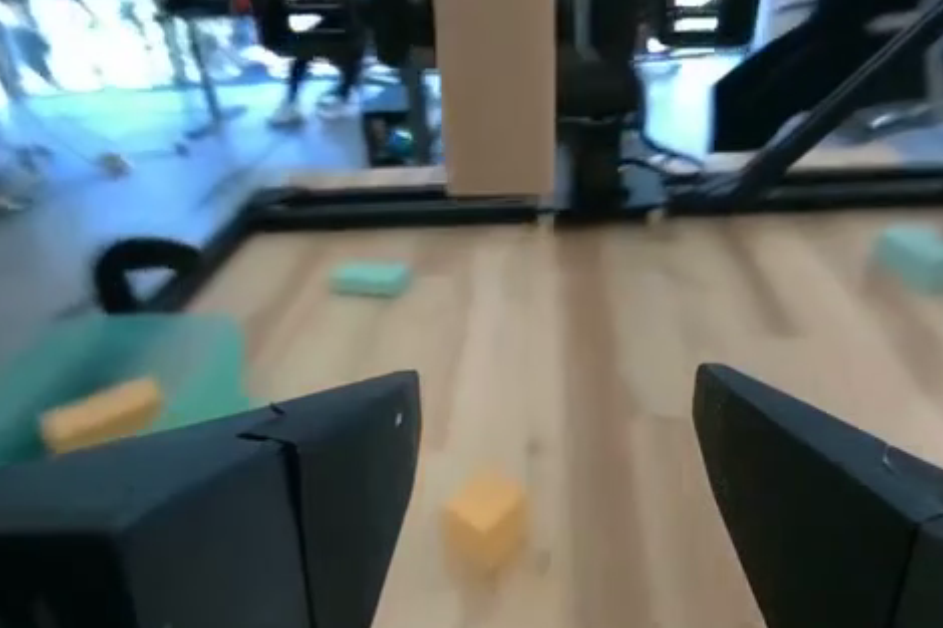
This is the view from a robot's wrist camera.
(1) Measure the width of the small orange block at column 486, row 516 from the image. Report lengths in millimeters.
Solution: about 44 mm
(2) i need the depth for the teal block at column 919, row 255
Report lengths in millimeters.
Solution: about 494 mm
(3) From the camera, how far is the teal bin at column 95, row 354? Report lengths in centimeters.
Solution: about 41.7 cm
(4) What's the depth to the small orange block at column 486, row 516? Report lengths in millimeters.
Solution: about 300 mm
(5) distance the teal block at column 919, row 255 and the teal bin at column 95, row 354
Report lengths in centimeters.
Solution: about 59.2 cm
